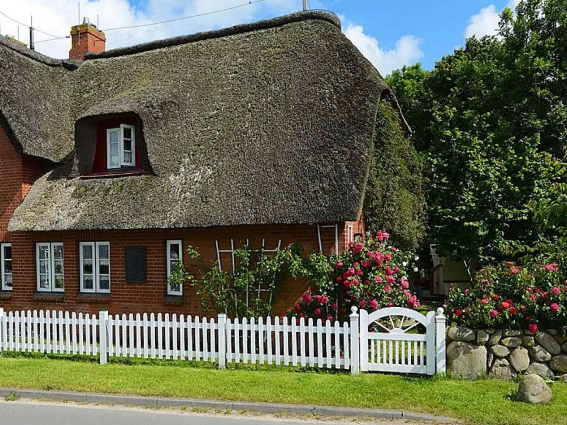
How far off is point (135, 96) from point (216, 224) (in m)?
4.75

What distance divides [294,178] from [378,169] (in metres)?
3.12

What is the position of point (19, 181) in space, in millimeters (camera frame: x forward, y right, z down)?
(15275, -6663, -808)

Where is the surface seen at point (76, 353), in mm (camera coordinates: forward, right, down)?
(11903, -4099, 2779)

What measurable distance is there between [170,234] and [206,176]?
62.4 inches

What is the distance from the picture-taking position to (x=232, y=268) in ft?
43.5

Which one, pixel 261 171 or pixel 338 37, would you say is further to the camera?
pixel 338 37

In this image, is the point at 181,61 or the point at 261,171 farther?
the point at 181,61

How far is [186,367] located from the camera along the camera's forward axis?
11080 millimetres

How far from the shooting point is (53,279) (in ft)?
49.6

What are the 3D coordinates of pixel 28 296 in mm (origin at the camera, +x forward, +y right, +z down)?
(15129, -6432, 2109)

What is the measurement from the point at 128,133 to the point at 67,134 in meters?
2.14

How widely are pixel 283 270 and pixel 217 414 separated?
488 cm

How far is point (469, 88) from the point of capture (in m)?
25.3

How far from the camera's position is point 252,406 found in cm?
861

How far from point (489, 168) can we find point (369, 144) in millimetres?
9203

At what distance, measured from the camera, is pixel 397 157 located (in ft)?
53.1

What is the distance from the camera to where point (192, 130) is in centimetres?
1461

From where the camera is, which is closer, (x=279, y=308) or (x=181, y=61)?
(x=279, y=308)

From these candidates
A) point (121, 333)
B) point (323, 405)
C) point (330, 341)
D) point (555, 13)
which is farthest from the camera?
point (555, 13)

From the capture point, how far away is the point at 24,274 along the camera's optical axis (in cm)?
1519

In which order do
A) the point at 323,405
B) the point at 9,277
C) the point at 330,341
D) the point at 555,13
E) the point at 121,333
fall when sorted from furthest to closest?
the point at 555,13
the point at 9,277
the point at 121,333
the point at 330,341
the point at 323,405

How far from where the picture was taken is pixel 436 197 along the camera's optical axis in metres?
21.9
